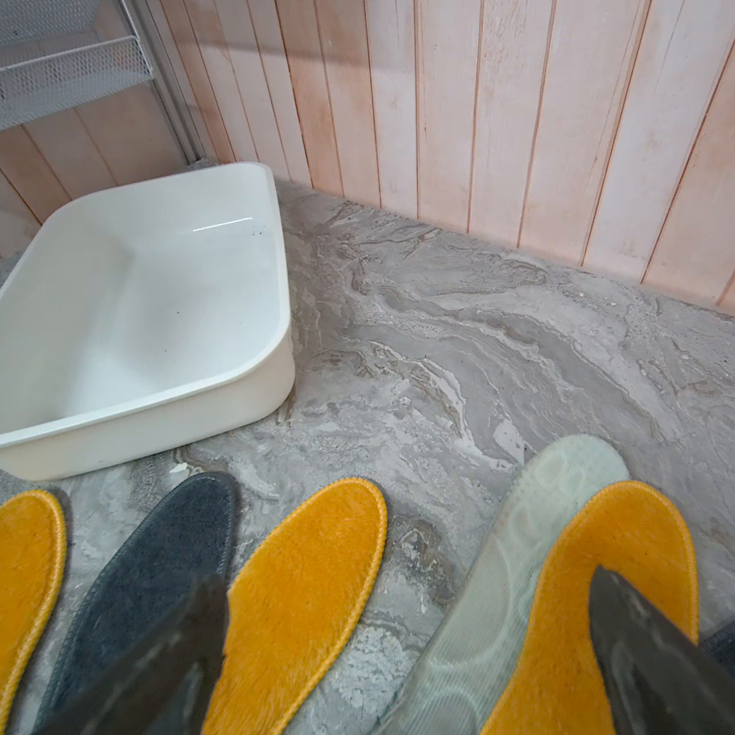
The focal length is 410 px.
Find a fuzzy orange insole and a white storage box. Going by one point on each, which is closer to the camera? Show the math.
Fuzzy orange insole: pixel (301, 588), depth ~ 24.9 cm
White storage box: pixel (125, 353), depth ~ 39.8 cm
Comparison: 24.9 < 39.8
Closer: fuzzy orange insole
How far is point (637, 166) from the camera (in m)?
0.40
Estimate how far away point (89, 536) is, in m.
0.29
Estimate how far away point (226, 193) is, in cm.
51.2
